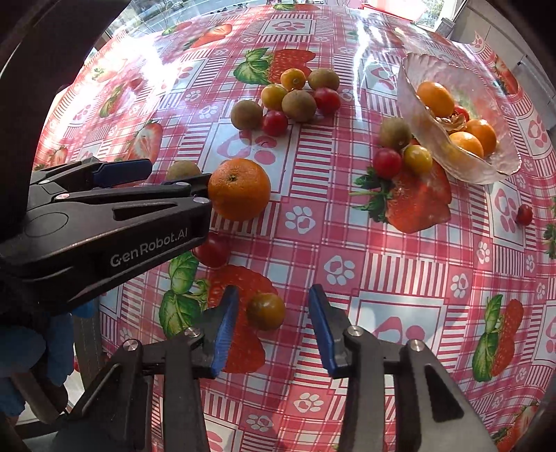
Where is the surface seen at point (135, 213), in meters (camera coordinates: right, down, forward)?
(-0.052, -0.009, 0.068)

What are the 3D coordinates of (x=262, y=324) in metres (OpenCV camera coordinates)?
(-0.006, 0.049, 0.113)

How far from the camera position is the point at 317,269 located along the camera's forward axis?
5.09 inches

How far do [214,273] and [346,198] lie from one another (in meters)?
0.102

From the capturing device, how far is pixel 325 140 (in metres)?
0.146

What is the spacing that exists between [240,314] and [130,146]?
0.681 feet

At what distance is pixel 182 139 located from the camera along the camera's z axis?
0.168m

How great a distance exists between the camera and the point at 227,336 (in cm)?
8.4

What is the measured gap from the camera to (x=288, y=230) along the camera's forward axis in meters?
0.137

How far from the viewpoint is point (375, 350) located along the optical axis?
6.2 cm

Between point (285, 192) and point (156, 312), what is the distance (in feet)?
0.436

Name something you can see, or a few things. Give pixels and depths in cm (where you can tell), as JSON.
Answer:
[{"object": "greenish-orange tomato", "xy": [266, 310], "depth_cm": 11.2}, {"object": "clear glass dish", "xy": [454, 114]}, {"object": "orange", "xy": [239, 189], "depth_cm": 11.5}, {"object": "red cherry tomato", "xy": [212, 248], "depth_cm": 12.5}]

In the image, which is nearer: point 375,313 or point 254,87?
point 375,313

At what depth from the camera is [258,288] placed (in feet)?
0.437

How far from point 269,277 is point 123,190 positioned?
9.7 cm

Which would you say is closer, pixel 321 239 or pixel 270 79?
pixel 321 239

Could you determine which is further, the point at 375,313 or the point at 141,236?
the point at 375,313

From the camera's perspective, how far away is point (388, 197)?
13.1 cm
